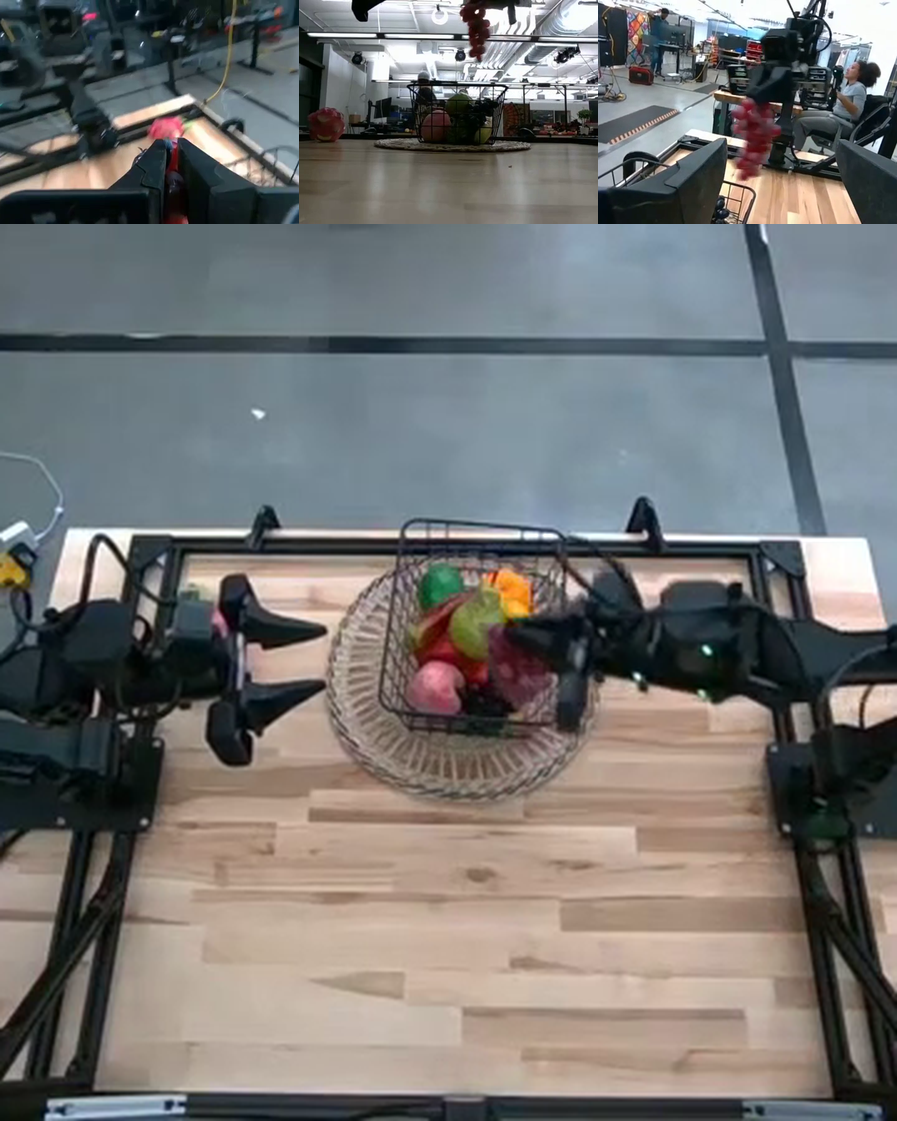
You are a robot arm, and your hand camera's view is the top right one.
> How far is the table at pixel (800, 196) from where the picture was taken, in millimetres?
586 millimetres or so.
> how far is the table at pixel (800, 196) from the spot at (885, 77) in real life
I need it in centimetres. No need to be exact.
roughly 470 centimetres
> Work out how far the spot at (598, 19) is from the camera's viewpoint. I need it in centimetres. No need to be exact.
Depth: 375 centimetres.
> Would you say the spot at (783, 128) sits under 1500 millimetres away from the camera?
yes
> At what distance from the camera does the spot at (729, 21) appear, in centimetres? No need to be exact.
I'd say 500 centimetres.
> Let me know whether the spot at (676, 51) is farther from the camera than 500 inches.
no
